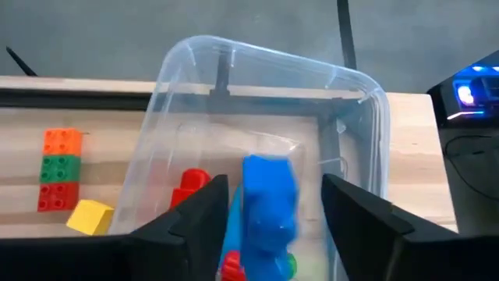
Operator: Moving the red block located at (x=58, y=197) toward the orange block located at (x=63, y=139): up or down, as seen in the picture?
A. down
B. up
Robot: B
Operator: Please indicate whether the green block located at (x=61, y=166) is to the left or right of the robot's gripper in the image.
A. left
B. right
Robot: A
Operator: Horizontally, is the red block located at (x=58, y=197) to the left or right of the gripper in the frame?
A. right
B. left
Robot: B
